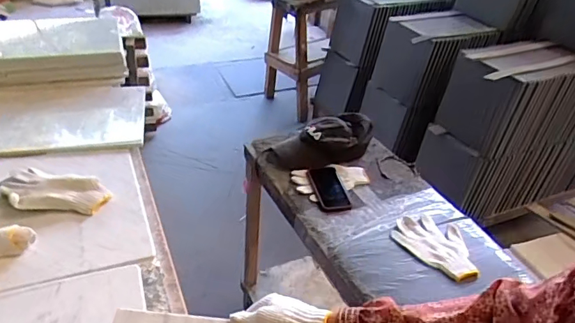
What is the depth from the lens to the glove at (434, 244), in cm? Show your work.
Edges: (395, 223), (479, 271)
True span across the line of sight ≈ 20.1 cm
Span in the image = √((479 − 395)² + (271 − 223)²) = 97 px
Focal length ≈ 470 px
Depth = focal length × true span ÷ span in the image = 470 × 20.1 ÷ 97 = 97.4 cm
